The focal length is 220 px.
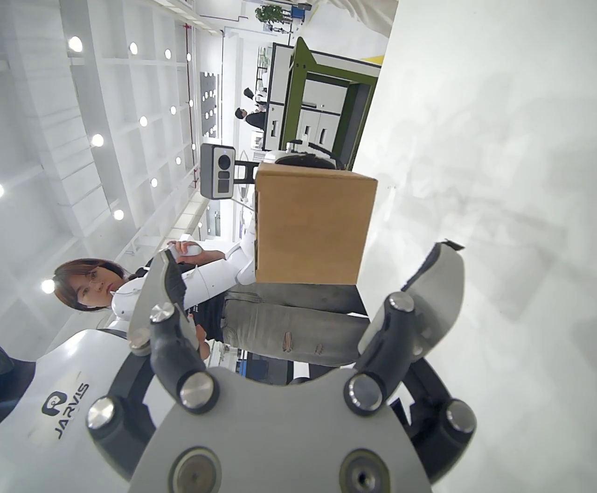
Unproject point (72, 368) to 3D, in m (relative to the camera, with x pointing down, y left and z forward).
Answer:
(0.215, 0.348, 0.317)

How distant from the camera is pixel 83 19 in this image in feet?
10.769

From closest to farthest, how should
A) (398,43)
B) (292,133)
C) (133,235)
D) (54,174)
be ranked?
(398,43) < (292,133) < (54,174) < (133,235)

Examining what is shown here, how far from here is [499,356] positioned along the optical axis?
20.5 cm

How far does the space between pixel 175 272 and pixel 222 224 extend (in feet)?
19.111

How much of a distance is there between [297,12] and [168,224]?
544.6 cm

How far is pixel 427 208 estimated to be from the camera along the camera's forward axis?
0.323m

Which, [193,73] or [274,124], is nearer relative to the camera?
[274,124]

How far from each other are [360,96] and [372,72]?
537 millimetres

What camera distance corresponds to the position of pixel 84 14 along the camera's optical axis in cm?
325.1

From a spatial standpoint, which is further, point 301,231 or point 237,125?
point 237,125

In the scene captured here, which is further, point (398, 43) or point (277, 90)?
point (277, 90)

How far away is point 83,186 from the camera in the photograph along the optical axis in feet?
12.722

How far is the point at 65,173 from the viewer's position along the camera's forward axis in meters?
3.561

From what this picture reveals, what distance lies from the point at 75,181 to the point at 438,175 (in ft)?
17.597

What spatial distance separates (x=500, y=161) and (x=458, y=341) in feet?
0.688

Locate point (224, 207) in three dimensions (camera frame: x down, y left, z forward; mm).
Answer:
(-640, 1701, 5534)

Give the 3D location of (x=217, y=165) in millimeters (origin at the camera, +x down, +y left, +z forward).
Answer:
(-82, 92, 271)

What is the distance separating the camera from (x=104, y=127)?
13.202 ft

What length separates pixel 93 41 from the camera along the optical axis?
11.387 feet

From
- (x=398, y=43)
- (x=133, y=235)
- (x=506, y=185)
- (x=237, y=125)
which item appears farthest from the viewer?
(x=237, y=125)

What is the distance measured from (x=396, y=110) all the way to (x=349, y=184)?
15.00 inches

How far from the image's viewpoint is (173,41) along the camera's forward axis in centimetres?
528.0
